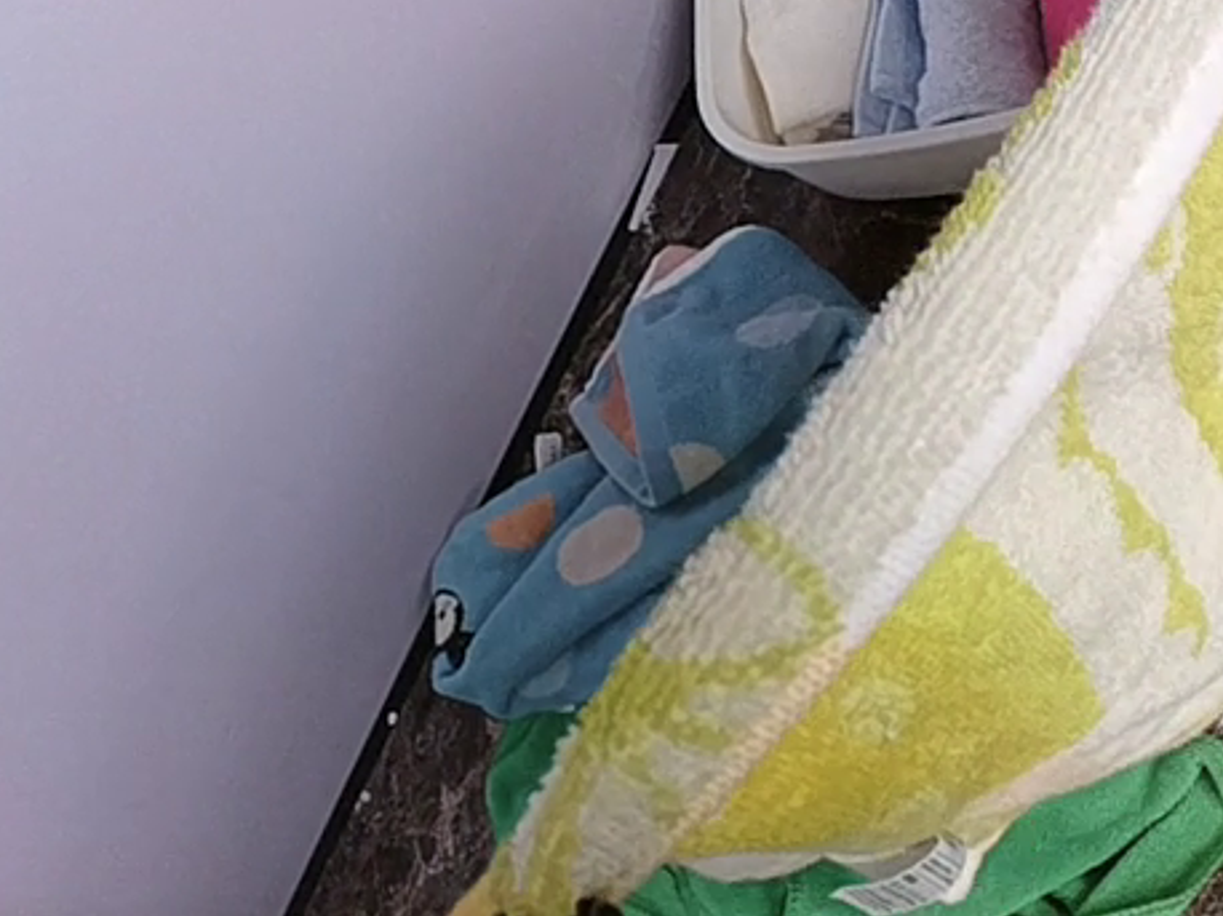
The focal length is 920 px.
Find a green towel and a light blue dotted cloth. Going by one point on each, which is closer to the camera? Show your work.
Green towel: at (1098, 869), depth ≈ 25.6 cm
Light blue dotted cloth: at (735, 329), depth ≈ 39.1 cm
Depths: 25.6 < 39.1
Answer: green towel
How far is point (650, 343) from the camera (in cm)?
41.8
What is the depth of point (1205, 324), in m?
0.113
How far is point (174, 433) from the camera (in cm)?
42.0
